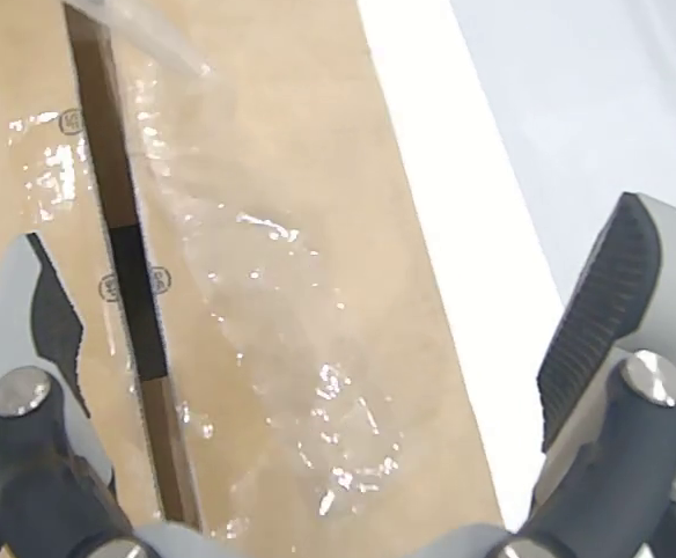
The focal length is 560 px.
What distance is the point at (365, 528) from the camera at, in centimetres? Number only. 22.8
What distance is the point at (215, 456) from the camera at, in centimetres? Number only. 21.5
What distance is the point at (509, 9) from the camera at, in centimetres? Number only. 119.9
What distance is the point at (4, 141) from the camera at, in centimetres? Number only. 19.6
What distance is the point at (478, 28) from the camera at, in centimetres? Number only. 117.5
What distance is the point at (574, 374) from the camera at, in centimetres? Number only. 9.1
